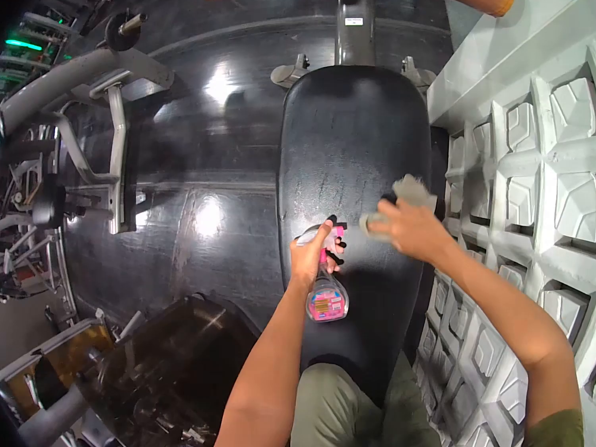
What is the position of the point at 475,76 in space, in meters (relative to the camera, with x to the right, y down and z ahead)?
(0.433, -0.388, 0.418)

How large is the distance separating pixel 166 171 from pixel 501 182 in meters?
1.382

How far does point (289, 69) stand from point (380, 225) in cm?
85.6

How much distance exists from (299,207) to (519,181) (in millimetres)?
513

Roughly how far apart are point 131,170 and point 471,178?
1.624 m

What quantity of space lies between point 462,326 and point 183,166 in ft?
4.436

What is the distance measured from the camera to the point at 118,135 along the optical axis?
1.067 m

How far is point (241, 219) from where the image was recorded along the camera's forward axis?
3.479 feet

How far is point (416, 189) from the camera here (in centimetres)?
40.5

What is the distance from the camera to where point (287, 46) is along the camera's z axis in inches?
37.54

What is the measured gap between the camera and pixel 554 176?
0.858 ft

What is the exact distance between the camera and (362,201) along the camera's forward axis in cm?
44.4

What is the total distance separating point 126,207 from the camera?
1.197 m

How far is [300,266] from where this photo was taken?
1.337ft

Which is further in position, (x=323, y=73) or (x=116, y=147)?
(x=116, y=147)

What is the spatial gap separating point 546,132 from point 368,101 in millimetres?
382

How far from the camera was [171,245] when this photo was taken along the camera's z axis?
3.792 ft

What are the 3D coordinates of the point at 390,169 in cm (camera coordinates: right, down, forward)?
(16.8, -10.2, 42.3)

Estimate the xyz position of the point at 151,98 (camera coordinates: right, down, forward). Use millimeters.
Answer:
(-885, -716, 1110)
